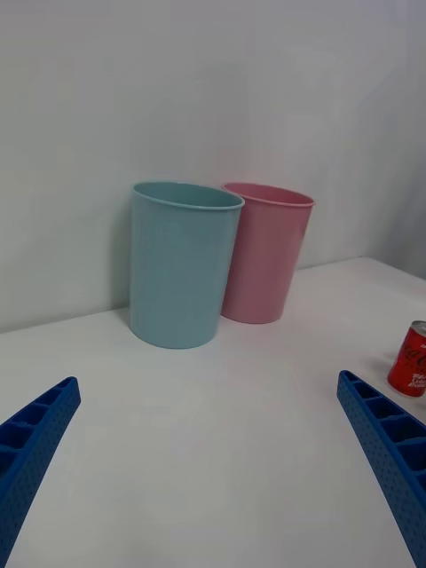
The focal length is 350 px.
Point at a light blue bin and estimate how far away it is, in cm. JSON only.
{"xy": [181, 249], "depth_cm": 45.7}
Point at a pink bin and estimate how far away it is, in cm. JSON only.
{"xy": [271, 232], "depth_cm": 55.2}
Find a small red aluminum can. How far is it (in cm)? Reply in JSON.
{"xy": [408, 371], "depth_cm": 48.7}
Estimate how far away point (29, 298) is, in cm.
51.5
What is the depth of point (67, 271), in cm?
53.4
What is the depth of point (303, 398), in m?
0.455
